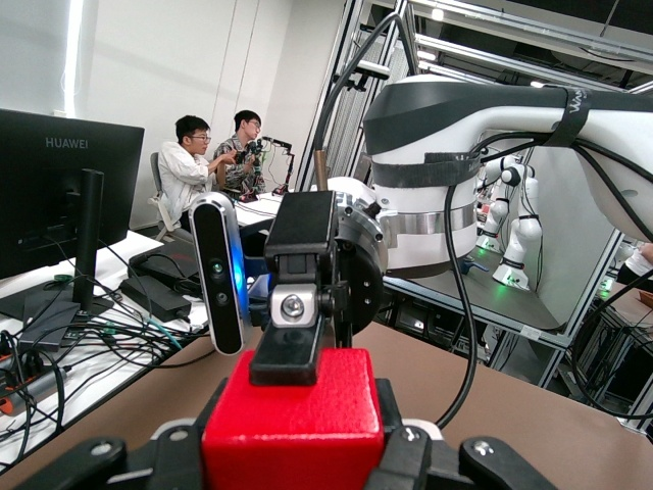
the red block near (297, 419) camera distance: 11.0 cm.
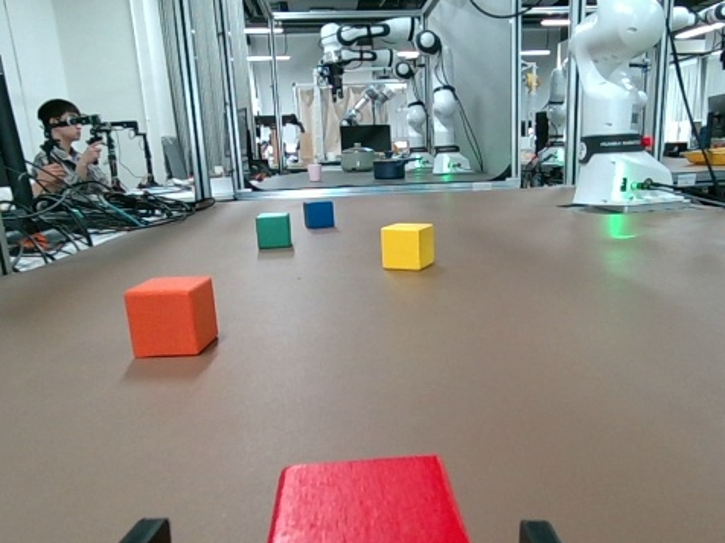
the orange cube near (171, 315) camera distance: 42.5 cm.
